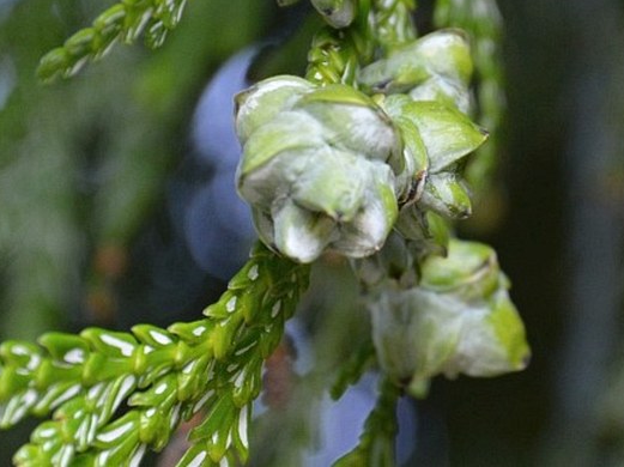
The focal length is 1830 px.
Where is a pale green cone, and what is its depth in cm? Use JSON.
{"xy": [317, 168], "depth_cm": 15.5}
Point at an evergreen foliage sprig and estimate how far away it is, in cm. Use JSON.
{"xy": [110, 382], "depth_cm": 17.7}
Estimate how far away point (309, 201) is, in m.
0.154
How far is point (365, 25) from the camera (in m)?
0.189
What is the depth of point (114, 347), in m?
0.178
